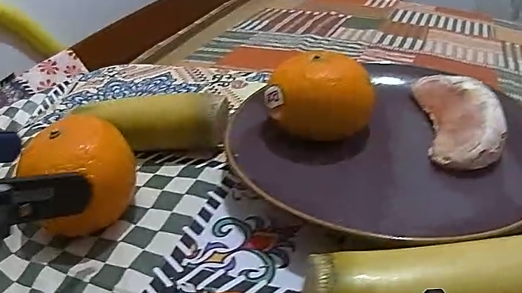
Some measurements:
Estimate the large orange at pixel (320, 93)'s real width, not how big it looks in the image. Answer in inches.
2.4 inches.
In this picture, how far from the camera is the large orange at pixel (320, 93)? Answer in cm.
22.7 centimetres.
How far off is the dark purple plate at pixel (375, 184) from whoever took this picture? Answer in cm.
22.3 centimetres.
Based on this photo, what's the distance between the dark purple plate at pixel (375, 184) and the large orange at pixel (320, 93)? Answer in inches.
2.2 inches.
